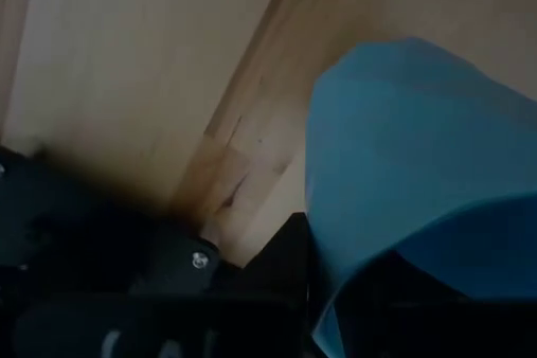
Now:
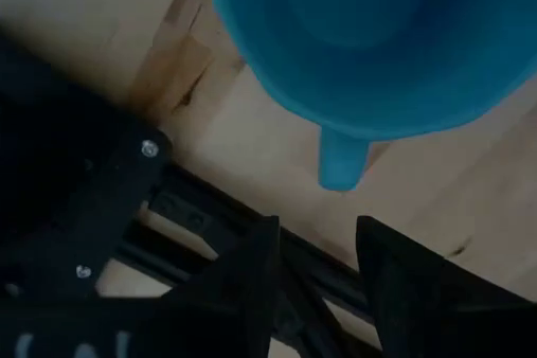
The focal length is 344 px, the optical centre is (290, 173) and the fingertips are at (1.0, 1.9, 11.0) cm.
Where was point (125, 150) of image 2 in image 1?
[175, 262]
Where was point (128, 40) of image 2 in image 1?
[169, 152]
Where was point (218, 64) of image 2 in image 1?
[259, 169]
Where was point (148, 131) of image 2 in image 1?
[197, 244]
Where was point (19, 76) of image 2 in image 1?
[70, 203]
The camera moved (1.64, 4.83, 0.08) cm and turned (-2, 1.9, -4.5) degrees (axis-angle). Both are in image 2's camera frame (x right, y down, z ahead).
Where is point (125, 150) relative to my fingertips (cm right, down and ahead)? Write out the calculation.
Same point in image 1: (175, 262)
Lens distortion: small
Without the rotation = (175, 262) rotated by (2, -1.9, 4.5) degrees = (157, 241)
Parallax in y = 241 - 150 = 91 px
Pixels from centre = 241 - 173 = 68 px
Depth = (focal length × move down - pixels from centre × move ahead) / parallax = (344 × 4.83 - 68 × 0.08) / 91 = (1661.52 - 5.44) / 91 = 1656.08 / 91 = 18.2 cm
Right of the camera = (x - centre x) × depth / focal length = (125 - 290) × 18.2 / 344 = -8.7 cm
Down from the camera = (y - centre y) × depth / focal length = (150 - 173) × 18.2 / 344 = -1.2 cm
Offset = (right, down, depth) - fingertips = (-8.7, -1.2, 18.2) - (1.0, 1.9, 11.0) = (-9.7, -3.1, 7.2) cm
Between the fingers? no
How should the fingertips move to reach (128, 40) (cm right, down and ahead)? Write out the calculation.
Same point in image 1: (169, 152)
Lens distortion: small
Without the rotation = (169, 152) rotated by (2, -1.9, 4.5) degrees = (158, 130)
Parallax in y = 130 - 40 = 90 px
Pixels from centre = 130 - 173 = -43 px
Depth = (focal length × move down - pixels from centre × move ahead) / parallax = (344 × 4.83 - (-43) × 0.08) / 90 = (1661.52 - (-3.44)) / 90 = 1664.96 / 90 = 18.5 cm
Right of the camera ≈ -8.8 cm
Down from the camera ≈ -7.2 cm
Offset = (right, down, depth) - fingertips = (-8.8, -7.2, 18.5) - (1.0, 1.9, 11.0) = (-9.8, -9.1, 7.5) cm
Between the fingers? no
